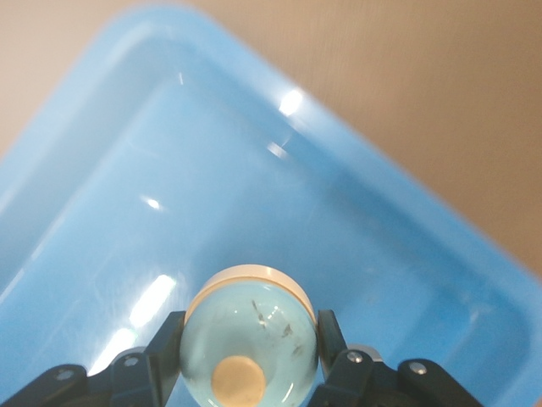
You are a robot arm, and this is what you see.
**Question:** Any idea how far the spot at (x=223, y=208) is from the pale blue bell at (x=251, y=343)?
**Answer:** around 3.1 inches

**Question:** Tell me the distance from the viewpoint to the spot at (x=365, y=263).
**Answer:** around 7.1 inches

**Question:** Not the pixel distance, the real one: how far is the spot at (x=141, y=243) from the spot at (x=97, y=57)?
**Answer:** around 3.8 inches

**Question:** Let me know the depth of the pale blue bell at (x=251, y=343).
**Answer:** around 4.8 inches

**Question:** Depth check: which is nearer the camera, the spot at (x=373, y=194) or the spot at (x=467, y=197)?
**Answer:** the spot at (x=373, y=194)

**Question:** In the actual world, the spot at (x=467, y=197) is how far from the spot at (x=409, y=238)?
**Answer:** around 1.8 inches

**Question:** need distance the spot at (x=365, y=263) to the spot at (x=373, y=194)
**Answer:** around 1.7 inches

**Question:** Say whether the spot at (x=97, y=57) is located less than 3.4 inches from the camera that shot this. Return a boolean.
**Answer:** false

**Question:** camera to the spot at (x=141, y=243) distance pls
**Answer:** around 7.2 inches

